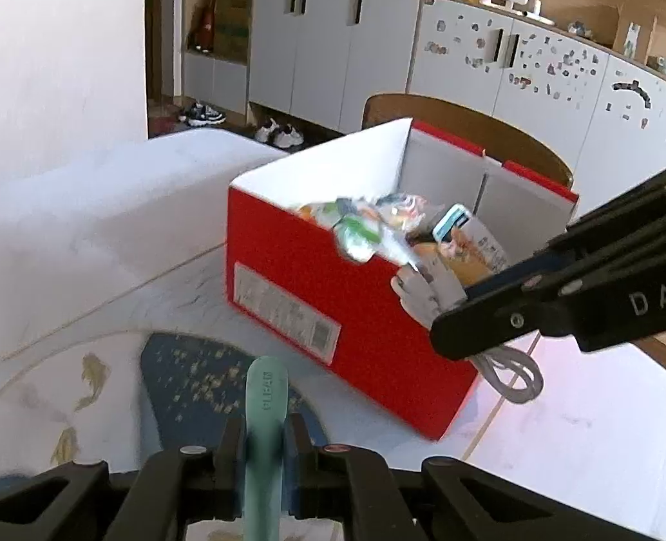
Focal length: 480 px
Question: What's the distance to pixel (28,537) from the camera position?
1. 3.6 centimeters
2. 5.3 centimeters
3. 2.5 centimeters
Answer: 2.

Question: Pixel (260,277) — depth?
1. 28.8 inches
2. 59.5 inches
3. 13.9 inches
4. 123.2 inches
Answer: 3.

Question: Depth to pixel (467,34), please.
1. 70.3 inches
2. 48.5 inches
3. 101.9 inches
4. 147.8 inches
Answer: 1.

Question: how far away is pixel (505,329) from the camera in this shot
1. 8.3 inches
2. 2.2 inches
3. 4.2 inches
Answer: 1.

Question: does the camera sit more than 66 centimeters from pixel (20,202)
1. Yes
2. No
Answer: 2.

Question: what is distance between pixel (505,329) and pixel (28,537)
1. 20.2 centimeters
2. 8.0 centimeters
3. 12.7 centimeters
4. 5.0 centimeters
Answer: 1.

